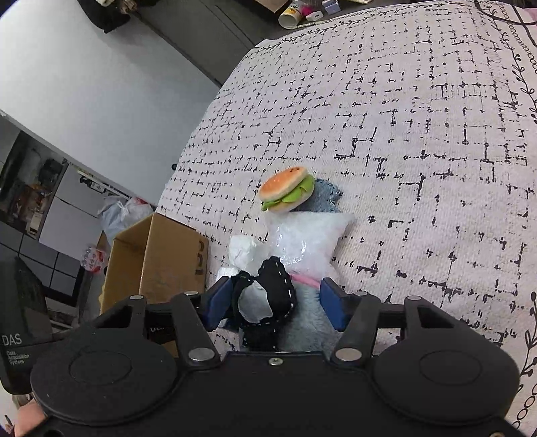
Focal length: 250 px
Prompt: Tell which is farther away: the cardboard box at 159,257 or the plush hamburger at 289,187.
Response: cardboard box

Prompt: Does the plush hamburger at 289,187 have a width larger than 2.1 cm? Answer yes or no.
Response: yes

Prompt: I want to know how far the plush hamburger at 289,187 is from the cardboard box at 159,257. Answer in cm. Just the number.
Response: 17.7

